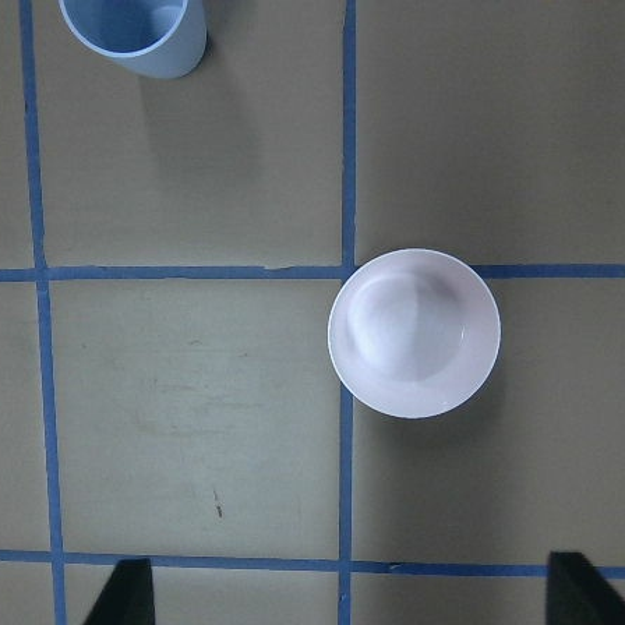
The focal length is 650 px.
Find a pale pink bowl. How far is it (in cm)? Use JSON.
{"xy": [415, 334], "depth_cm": 49.0}
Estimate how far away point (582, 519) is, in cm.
51.3
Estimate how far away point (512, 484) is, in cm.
51.1
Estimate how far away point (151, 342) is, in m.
0.512
